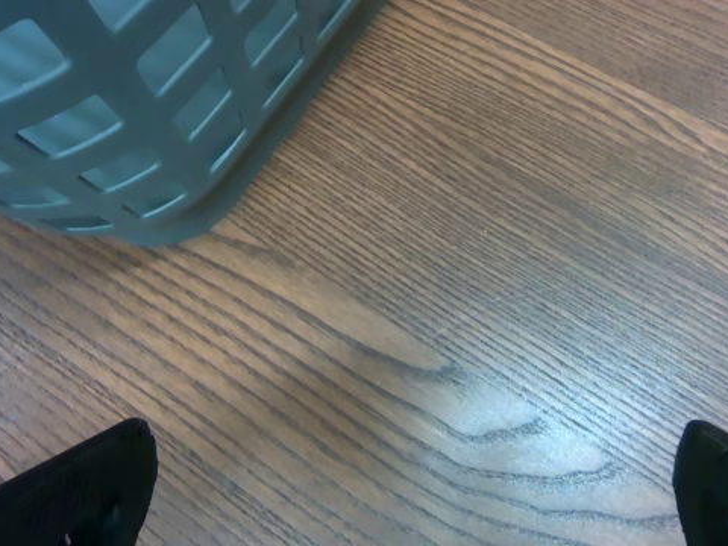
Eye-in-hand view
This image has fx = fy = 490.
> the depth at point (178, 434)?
Around 0.193 m.
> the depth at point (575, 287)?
Around 0.197 m.
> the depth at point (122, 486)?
Around 0.089 m.
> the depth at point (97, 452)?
Around 0.083 m.
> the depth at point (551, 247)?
Around 0.203 m.
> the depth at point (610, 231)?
Around 0.203 m.
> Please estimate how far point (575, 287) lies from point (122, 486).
Approximately 0.171 m.
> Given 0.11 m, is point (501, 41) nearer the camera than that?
No.
